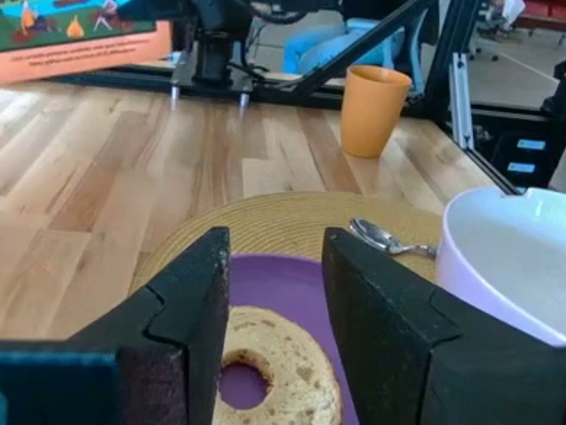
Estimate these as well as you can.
<question>I need to know whether the bagel is less than 6 in from the hand's fingertips.</question>
<answer>no</answer>
